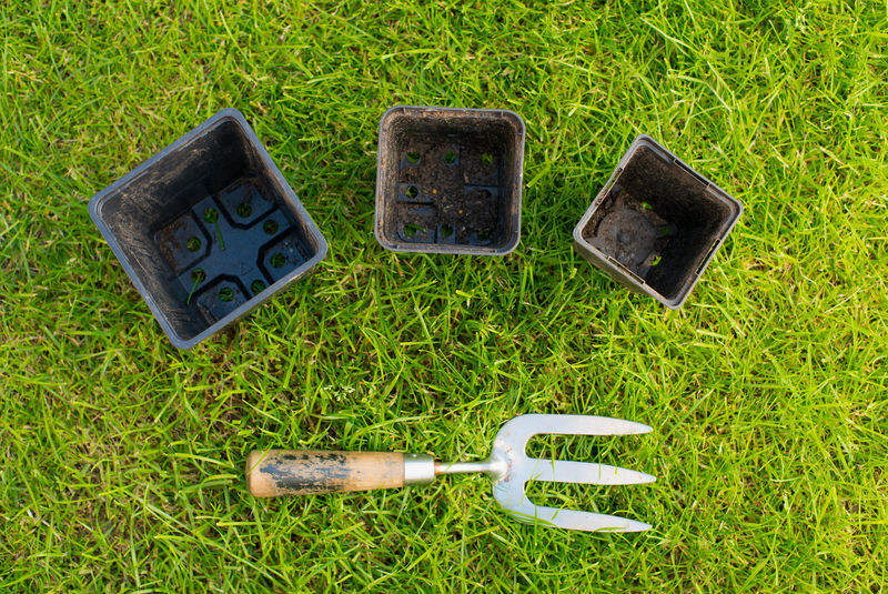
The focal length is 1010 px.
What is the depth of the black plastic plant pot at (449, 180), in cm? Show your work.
Endpoints: (376, 180), (522, 180)
True size: about 11.4 cm
Size in the image = 522 - 376 = 146 px
Depth = focal length * true size / size in the image = 1010 * 11.4 / 146 = 78.9 cm
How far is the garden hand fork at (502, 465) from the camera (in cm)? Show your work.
Endpoints: (250, 453), (654, 481)
True size: about 30.6 cm
Size in the image = sqrt((654 - 250)^2 + (481 - 453)^2) = 405 px
Depth = focal length * true size / size in the image = 1010 * 30.6 / 405 = 76.3 cm
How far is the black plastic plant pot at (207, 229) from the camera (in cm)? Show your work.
Endpoints: (131, 282), (285, 179)
True size: about 14.2 cm
Size in the image = sqrt((285 - 131)^2 + (282 - 179)^2) = 185 px
Depth = focal length * true size / size in the image = 1010 * 14.2 / 185 = 77.5 cm
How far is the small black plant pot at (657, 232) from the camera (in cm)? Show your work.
Endpoints: (696, 171), (619, 283)
True size: about 10.4 cm
Size in the image = sqrt((696 - 619)^2 + (283 - 171)^2) = 136 px
Depth = focal length * true size / size in the image = 1010 * 10.4 / 136 = 77.2 cm
